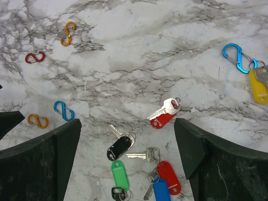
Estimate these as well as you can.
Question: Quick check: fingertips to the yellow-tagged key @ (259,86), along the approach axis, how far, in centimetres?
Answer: about 6.8 centimetres

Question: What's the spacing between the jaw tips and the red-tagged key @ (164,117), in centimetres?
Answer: about 11.4 centimetres

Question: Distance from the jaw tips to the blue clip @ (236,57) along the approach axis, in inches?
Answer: about 4.5 inches

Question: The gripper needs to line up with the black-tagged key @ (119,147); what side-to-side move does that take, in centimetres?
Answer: left by 1.7 centimetres

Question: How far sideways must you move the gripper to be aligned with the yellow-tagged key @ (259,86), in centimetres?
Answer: right by 17.2 centimetres

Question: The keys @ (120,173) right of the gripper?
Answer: no

